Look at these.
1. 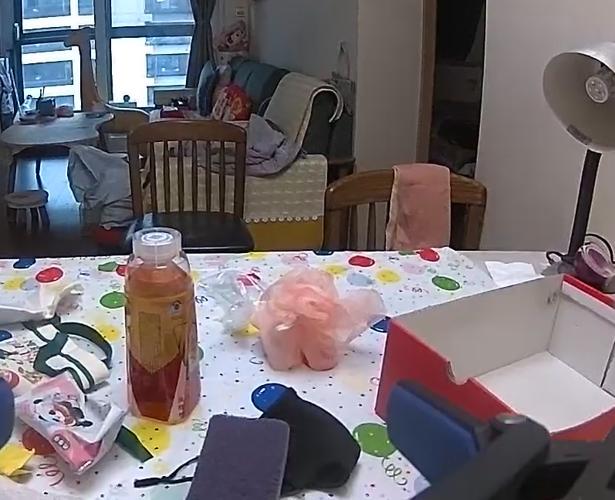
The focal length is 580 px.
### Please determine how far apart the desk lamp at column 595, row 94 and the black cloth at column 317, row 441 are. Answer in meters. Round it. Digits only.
0.53

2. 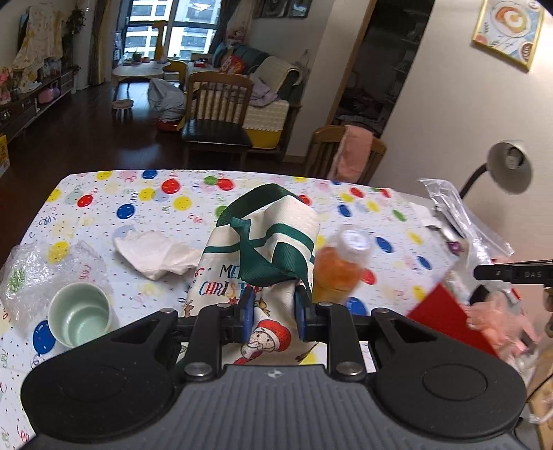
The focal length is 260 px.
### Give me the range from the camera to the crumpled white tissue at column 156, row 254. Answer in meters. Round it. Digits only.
0.37

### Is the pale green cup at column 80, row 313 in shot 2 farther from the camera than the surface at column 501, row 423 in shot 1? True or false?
true

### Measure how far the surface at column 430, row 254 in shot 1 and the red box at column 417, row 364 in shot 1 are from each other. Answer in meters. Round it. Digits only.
0.49

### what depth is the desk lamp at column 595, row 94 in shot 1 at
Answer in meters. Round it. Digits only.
0.64

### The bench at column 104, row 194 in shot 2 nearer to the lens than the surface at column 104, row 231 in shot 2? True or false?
false

